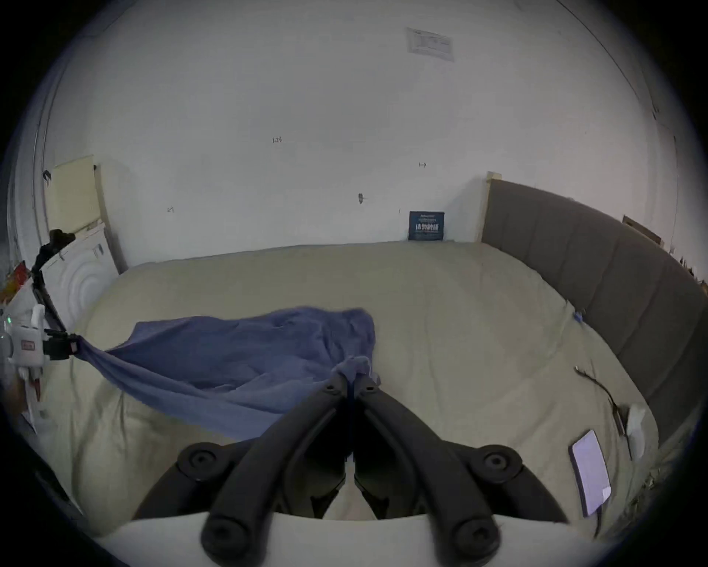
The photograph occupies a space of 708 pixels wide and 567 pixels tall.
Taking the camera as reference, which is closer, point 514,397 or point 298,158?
point 514,397

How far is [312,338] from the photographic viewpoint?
0.37m

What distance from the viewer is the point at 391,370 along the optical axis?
329mm

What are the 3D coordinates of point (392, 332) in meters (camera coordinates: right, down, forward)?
(0.076, 0.096, 0.407)

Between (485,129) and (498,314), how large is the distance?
88.9cm

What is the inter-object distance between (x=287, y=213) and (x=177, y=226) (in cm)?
64.8

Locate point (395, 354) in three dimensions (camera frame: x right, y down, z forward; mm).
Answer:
(74, 127, 357)

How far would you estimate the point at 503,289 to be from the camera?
19.72 inches

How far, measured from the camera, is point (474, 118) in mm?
659

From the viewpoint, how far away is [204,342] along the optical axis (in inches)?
13.46

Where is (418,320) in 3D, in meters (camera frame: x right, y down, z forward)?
(0.138, 0.078, 0.431)

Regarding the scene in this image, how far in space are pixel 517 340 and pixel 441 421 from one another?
251mm

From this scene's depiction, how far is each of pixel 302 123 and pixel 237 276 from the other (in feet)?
2.14

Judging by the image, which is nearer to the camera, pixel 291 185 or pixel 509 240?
pixel 509 240

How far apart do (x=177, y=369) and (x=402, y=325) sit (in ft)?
1.49

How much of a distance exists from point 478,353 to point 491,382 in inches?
2.63

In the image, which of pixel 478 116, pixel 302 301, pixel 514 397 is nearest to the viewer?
pixel 514 397

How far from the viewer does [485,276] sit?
0.57m

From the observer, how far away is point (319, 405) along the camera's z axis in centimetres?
7.5

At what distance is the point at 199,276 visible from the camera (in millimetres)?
667

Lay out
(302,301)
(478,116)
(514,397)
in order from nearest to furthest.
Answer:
(514,397) → (302,301) → (478,116)

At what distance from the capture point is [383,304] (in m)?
0.49

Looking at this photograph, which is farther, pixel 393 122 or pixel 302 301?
pixel 393 122
